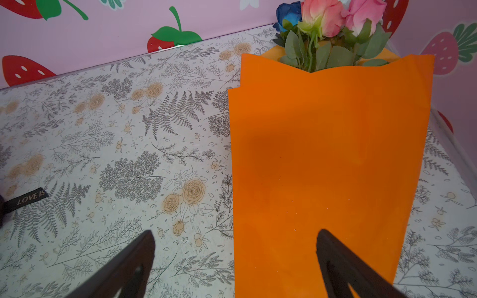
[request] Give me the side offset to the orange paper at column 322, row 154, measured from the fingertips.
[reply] 126 millimetres to the right or so.
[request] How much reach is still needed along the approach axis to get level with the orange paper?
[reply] 143 millimetres forward.
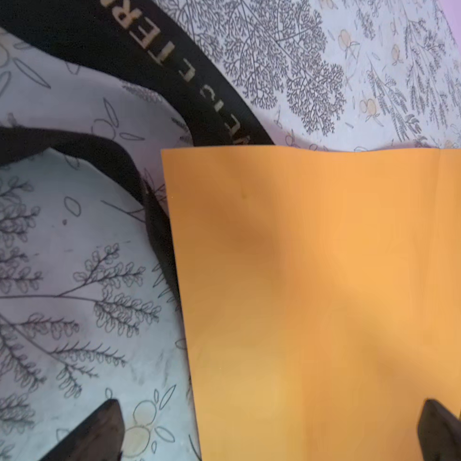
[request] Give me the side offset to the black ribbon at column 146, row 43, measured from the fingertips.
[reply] 48 millimetres to the left or so.
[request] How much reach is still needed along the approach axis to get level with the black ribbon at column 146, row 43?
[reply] 82 millimetres forward.
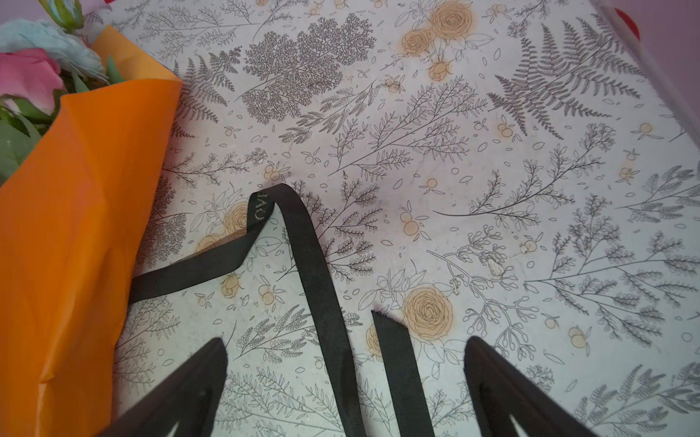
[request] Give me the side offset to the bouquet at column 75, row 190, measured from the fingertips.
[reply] 203 millimetres to the left or so.
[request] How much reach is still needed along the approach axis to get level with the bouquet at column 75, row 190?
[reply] 114 millimetres forward.
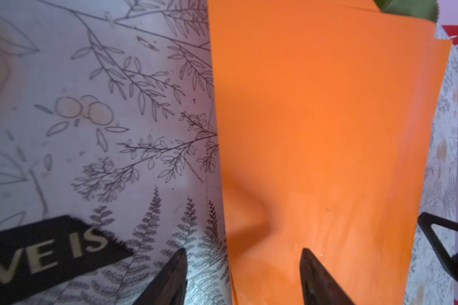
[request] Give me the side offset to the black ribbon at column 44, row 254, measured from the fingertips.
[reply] 78 millimetres to the left or so.
